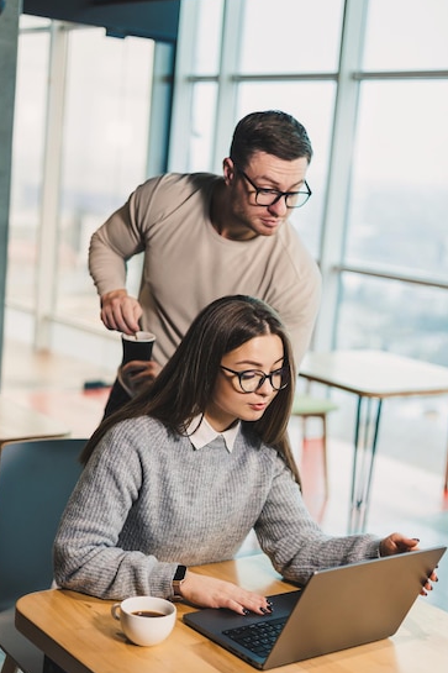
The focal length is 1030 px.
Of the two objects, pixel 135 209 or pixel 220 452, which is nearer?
pixel 220 452

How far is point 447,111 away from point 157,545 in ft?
15.1

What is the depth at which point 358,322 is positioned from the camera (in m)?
6.62

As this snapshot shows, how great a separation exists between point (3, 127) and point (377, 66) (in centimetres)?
238

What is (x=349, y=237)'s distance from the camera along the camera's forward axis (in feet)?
22.0

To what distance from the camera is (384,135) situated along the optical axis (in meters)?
6.39

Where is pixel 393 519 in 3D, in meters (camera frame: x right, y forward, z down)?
(0.83, 5.09, 0.90)

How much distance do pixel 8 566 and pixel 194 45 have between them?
232 inches

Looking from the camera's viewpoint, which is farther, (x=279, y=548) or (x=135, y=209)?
(x=135, y=209)

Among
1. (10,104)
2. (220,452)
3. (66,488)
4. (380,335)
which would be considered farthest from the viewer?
(380,335)

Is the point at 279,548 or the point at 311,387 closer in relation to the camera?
the point at 279,548

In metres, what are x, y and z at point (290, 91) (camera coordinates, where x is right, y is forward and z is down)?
(0.44, 6.90, -1.62)

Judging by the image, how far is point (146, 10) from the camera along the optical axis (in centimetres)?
708

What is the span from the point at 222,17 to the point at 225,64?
0.33 meters

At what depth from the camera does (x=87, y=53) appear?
8.19 metres

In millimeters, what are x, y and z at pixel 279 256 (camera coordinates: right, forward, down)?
(139, 2602, -201)

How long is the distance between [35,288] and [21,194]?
2.62 feet

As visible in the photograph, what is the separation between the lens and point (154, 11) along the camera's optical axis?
23.5 ft

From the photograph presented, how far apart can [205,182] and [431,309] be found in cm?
363

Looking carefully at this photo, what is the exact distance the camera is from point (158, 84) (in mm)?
7744

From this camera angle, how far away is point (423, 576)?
1.67 metres

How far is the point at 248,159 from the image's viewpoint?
7.76 ft

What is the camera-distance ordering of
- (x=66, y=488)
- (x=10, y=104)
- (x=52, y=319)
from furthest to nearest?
(x=52, y=319) > (x=10, y=104) > (x=66, y=488)
